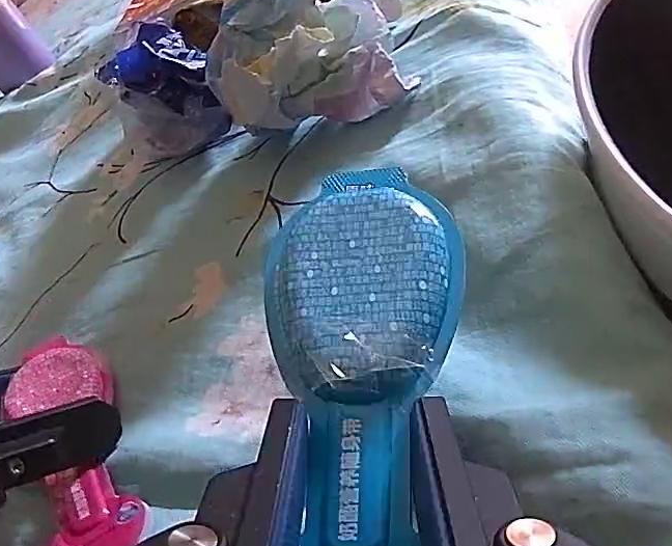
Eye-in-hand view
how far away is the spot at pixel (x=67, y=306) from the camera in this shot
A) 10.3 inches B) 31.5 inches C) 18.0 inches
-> A
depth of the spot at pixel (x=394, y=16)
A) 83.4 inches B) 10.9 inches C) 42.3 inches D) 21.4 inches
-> B
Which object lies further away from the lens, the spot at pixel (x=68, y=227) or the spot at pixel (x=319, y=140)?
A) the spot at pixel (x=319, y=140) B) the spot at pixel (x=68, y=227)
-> B
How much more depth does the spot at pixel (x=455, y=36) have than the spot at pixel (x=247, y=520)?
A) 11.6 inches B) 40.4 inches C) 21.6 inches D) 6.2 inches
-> D
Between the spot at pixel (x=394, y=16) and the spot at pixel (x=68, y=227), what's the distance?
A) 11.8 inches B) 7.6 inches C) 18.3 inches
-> B
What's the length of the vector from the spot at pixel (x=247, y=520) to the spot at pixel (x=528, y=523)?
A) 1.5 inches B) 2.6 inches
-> A
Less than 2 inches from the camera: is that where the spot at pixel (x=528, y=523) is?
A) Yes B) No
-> B
